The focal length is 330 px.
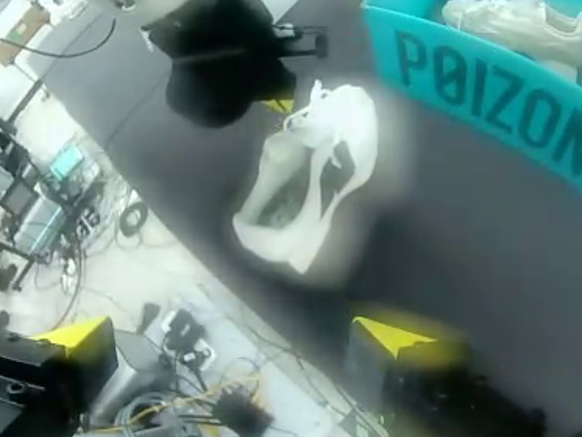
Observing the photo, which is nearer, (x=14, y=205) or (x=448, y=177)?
(x=448, y=177)

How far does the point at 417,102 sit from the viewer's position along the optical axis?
472mm

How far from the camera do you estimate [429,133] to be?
1.464 ft

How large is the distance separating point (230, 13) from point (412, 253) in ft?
1.10

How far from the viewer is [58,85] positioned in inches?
43.63

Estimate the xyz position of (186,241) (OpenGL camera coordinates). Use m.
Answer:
(-0.169, -0.038, -0.516)

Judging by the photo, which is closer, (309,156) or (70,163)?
(309,156)

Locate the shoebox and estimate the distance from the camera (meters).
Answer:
(496, 113), 0.363 meters

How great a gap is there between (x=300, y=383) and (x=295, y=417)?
0.12 metres

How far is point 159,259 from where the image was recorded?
148.8 cm

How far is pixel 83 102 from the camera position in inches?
35.32

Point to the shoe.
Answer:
(309, 177)

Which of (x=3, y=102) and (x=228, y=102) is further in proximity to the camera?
(x=3, y=102)

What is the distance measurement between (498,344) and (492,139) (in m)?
0.28

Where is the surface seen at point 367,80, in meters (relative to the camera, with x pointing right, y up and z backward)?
(0.138, 0.232, -0.521)

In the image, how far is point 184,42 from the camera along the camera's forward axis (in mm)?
198

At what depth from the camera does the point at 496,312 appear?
0.33 m

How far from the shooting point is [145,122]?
692 mm

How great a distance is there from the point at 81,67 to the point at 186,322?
112.8 centimetres
